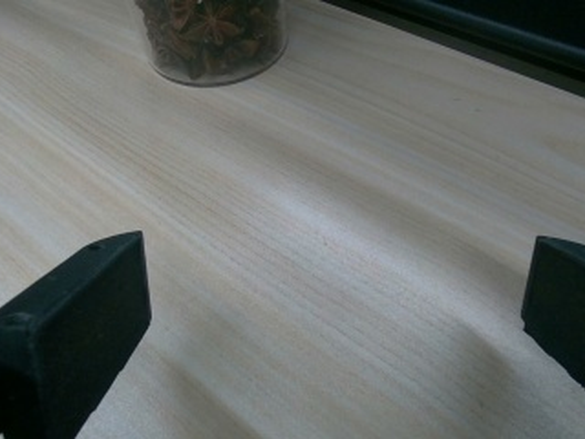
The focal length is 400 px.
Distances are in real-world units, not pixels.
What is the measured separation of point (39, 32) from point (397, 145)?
0.602 feet

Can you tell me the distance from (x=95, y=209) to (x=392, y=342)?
0.338 ft

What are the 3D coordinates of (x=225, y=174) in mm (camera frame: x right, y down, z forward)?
(-23, -16, 139)

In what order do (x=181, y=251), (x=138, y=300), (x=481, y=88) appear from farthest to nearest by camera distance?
(x=481, y=88) > (x=181, y=251) > (x=138, y=300)

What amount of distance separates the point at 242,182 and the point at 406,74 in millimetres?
86

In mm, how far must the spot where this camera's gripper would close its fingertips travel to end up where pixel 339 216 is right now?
18

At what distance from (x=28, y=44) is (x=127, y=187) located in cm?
11.3

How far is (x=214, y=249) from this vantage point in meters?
0.123

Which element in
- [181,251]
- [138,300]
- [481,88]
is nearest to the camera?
[138,300]

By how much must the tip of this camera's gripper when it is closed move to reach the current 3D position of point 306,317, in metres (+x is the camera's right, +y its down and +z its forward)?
(-0.007, 0.021, -0.003)

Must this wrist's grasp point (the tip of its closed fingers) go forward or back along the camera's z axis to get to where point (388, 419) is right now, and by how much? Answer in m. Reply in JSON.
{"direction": "back", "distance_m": 0.018}

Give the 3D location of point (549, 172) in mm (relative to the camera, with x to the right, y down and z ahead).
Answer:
(88, -16, 134)

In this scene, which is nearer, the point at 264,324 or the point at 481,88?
the point at 264,324

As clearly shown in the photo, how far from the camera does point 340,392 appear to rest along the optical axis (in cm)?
9.9

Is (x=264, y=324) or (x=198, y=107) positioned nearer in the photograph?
(x=264, y=324)

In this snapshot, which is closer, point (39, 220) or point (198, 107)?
point (39, 220)

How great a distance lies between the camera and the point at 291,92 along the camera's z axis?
162mm

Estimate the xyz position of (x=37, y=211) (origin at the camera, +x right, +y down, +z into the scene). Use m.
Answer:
(-0.086, -0.003, 0.134)

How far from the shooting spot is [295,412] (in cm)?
9.6

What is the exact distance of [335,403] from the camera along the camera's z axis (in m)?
0.097

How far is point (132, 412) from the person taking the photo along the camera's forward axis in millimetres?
98

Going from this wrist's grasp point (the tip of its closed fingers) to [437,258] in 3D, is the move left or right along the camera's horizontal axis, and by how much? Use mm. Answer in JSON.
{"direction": "right", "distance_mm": 33}

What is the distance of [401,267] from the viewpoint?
117 millimetres

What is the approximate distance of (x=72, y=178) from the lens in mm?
142

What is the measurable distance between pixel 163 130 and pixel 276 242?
0.068 m

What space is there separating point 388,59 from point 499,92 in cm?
4.8

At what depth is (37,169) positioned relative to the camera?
0.477ft
